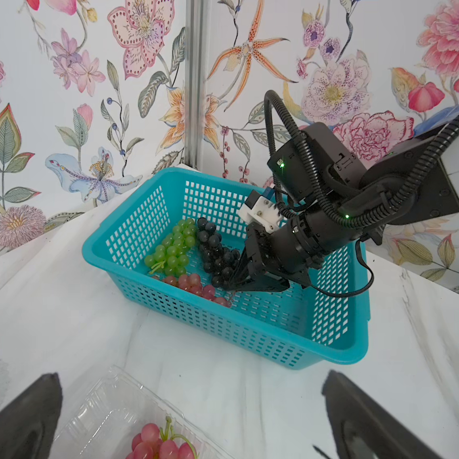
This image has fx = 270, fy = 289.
### how about the container at pixel 120,406, up or down from the gripper's centerline in the gripper cam?
down

### By how much should the gripper move forward to bring its tips level with the teal basket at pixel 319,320 in inches? Roughly is fine.
9

### Estimate how far the container at pixel 120,406 sits to the left or right of the gripper tips. Use inches. Roughly is fine. Count left as positive.
+3

### sideways move needed to align with the teal basket in inches? Roughly is fine. Count left as positive.
-7

